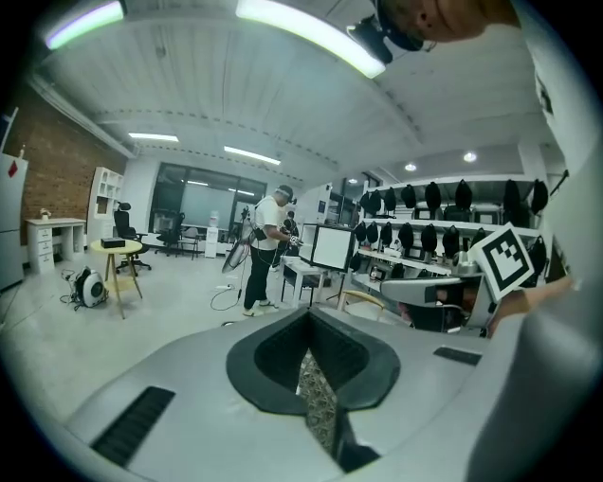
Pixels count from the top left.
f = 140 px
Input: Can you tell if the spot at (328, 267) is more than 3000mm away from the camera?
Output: Nope.
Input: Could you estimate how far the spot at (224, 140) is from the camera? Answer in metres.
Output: Roughly 2.619m.
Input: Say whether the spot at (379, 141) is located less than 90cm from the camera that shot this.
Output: Nope.
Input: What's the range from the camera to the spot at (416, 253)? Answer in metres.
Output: Approximately 1.302m.
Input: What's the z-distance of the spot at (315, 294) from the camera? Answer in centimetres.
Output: Around 254.4cm.
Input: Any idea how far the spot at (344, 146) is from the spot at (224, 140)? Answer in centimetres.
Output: I'd say 262.5cm.
